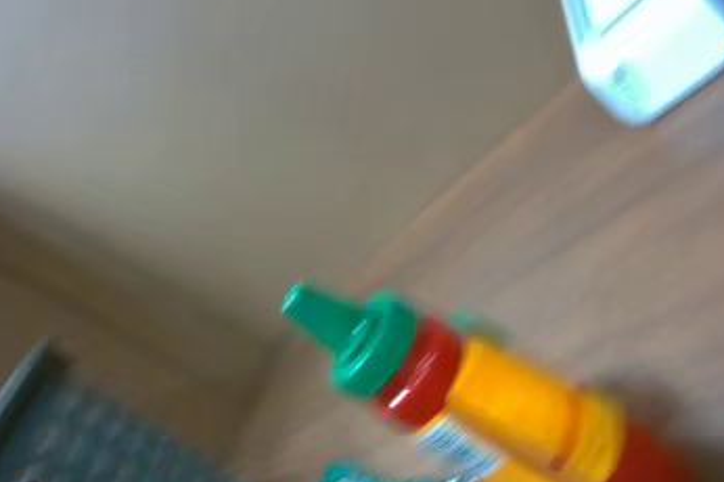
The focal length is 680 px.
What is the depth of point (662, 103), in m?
0.453
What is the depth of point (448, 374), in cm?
24.1
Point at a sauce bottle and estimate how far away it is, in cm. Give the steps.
Pixel: (534, 434)
Opposite edges: (452, 464), (524, 361)
Span in the image = √((524 - 452)² + (464 - 361)²) = 126 px
Actual span ≈ 4.7 cm
Distance from the camera = focal length × actual span / span in the image = 680 × 4.7 / 126 = 25.4 cm
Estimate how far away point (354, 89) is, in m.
0.710
